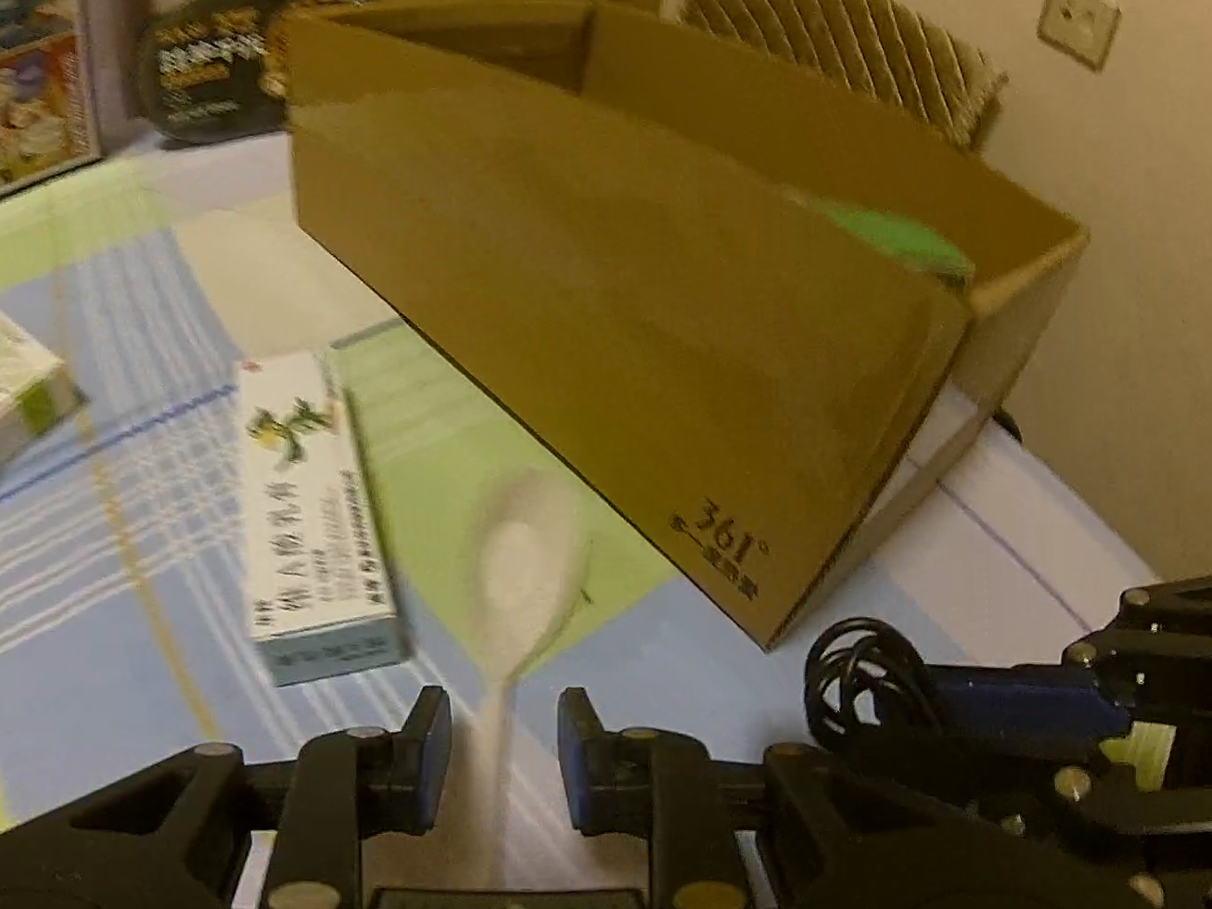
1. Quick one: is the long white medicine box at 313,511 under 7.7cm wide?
Yep.
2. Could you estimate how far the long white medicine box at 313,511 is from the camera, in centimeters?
19.7cm.
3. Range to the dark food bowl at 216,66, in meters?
0.402m.
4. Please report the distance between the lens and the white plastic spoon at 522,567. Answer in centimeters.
22.5cm.
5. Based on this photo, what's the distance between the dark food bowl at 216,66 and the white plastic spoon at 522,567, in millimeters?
465mm.
